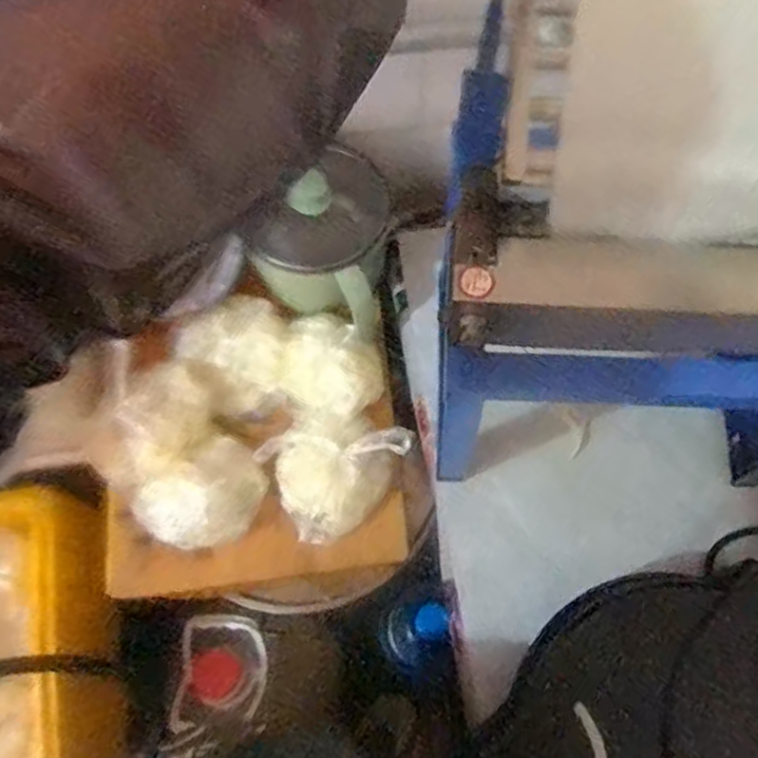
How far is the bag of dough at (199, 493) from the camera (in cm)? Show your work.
Edge pixels: (146, 534), (260, 463)
Real size ≈ 14.7 cm
Size in pixels = √((260 − 146)² + (534 − 463)²) = 134 px
Focal length ≈ 690 px
Distance from the camera = focal length × real size ÷ size in pixels = 690 × 14.7 ÷ 134 = 75.7 cm
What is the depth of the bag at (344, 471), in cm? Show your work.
Edge pixels: (255, 454), (409, 454)
Real size ≈ 17.3 cm
Size in pixels = 409 − 255 = 154 px
Distance from the camera = focal length × real size ÷ size in pixels = 690 × 17.3 ÷ 154 = 77.5 cm
